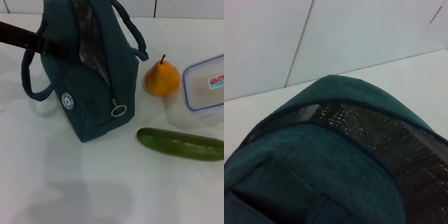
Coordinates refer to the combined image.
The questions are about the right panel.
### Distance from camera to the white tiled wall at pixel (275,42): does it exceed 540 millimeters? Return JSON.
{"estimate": false}

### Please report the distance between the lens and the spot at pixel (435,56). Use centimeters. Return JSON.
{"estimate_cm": 82.7}

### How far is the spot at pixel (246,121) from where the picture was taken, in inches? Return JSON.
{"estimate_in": 16.6}

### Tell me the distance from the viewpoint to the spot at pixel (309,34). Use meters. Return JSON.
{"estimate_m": 0.436}

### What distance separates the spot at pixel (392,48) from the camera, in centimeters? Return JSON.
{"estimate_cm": 65.1}

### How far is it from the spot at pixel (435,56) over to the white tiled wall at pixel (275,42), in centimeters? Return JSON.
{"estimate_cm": 56.7}

